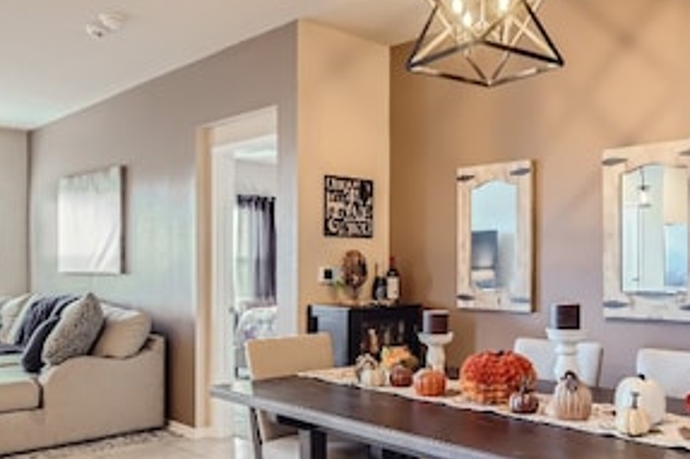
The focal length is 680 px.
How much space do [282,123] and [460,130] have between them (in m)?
1.13

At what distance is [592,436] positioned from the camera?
1.87 meters

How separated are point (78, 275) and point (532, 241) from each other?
4792mm

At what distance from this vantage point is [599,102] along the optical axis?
3.46 meters

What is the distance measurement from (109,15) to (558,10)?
2.68 m

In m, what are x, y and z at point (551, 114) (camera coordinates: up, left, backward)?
(0.64, -1.16, -3.70)

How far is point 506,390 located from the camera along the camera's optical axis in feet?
7.50

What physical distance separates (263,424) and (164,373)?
105 inches

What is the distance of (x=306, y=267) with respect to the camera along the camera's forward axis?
14.2 feet

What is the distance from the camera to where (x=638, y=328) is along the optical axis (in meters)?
3.20

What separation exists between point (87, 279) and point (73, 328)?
163 centimetres

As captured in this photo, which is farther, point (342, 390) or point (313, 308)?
point (313, 308)

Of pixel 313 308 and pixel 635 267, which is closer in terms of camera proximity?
pixel 635 267

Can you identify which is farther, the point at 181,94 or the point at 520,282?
the point at 181,94

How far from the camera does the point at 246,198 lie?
359 inches

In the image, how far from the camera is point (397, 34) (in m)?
4.59

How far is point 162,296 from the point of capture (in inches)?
224

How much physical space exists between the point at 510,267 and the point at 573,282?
42 cm

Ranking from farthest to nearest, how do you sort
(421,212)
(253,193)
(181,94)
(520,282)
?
(253,193) → (181,94) → (421,212) → (520,282)

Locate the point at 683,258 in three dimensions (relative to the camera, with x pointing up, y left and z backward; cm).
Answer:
(-13, -160, -299)

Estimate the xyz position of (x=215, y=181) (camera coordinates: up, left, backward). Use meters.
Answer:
(0.33, 0.89, -5.30)

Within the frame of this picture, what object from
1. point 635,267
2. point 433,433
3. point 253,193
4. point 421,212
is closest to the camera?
point 433,433

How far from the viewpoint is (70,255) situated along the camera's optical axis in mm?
7081
